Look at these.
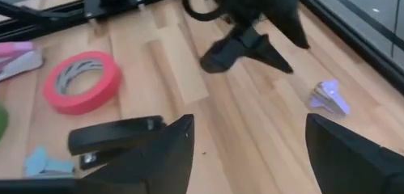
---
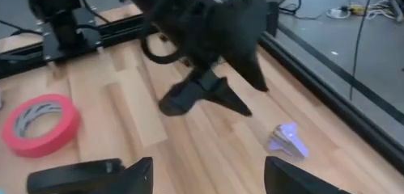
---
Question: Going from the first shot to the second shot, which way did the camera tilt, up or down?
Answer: up

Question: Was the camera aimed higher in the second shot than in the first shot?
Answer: yes

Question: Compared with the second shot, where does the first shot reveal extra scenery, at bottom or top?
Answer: bottom

